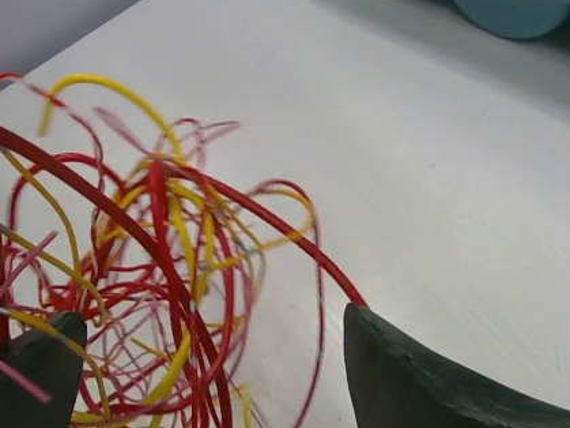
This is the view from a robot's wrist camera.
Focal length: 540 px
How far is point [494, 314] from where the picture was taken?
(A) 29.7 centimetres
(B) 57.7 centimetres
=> A
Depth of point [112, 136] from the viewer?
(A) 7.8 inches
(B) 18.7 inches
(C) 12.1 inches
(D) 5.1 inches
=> B
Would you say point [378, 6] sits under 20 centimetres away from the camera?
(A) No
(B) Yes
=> A
